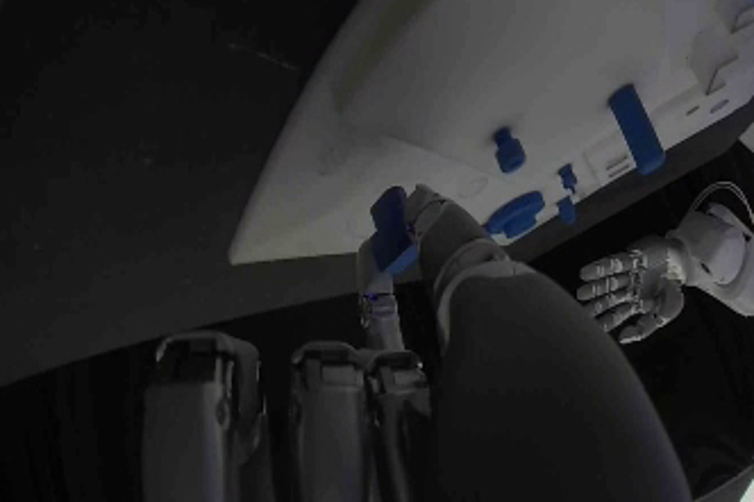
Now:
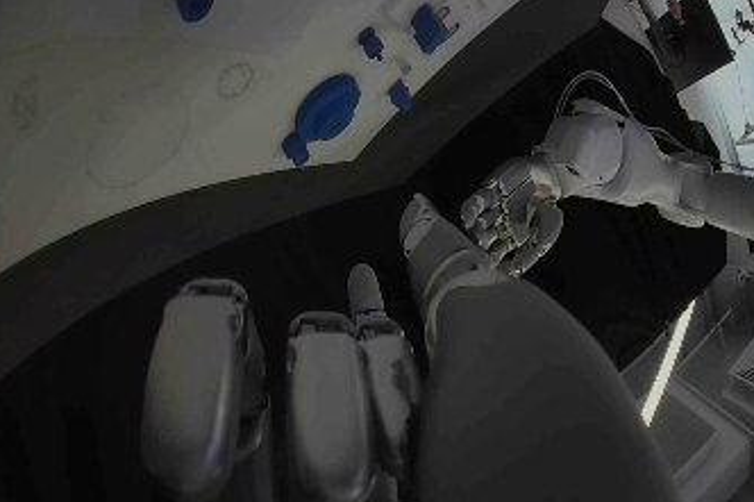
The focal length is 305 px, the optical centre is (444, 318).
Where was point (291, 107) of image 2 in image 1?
[493, 208]
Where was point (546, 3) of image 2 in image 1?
[694, 142]
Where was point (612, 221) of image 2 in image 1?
[714, 336]
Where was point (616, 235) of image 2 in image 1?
[719, 357]
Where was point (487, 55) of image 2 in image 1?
[635, 178]
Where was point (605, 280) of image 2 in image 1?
[701, 400]
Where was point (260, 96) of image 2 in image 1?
[479, 198]
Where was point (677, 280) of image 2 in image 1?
out of view
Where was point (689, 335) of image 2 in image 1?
out of view
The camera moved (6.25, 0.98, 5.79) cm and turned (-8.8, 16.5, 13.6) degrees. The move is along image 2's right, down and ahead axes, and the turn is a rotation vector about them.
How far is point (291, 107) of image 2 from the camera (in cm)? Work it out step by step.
Match in image 1: (493, 208)
Lens distortion: too large to triangulate
Estimated depth ≈ 20.1 cm
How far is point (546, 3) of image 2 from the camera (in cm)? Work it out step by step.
Match in image 1: (694, 142)
Lens distortion: too large to triangulate
Estimated depth ≈ 31.6 cm
